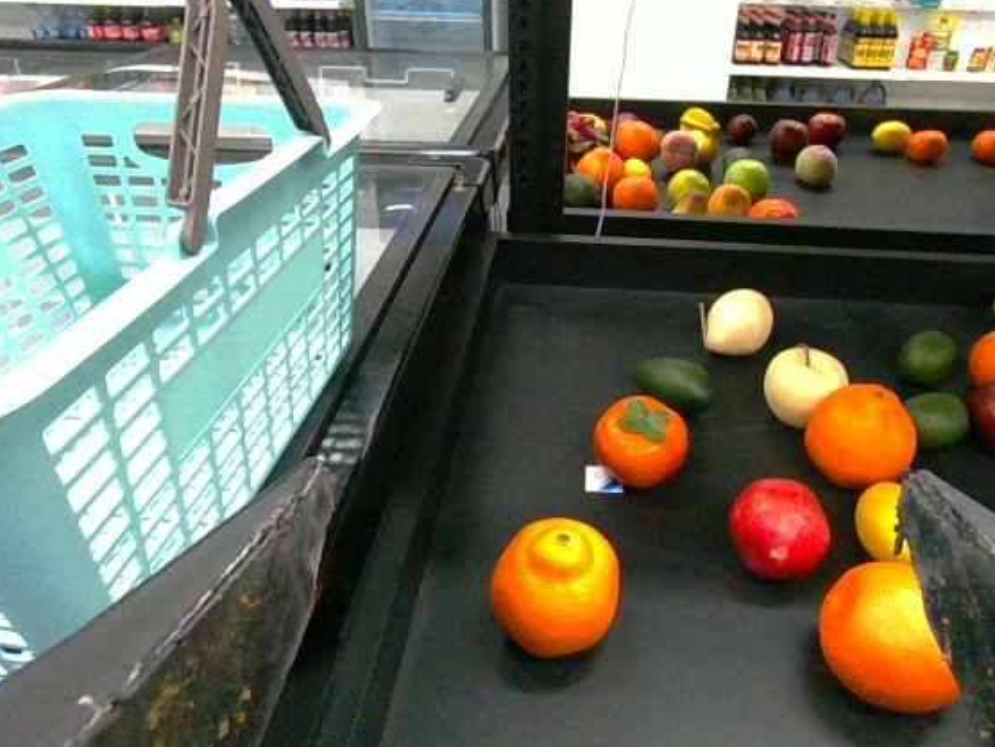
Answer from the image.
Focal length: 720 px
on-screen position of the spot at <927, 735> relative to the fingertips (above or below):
below
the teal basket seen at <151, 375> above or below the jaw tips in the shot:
above
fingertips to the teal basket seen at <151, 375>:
0.25 m
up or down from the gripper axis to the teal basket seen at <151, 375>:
down
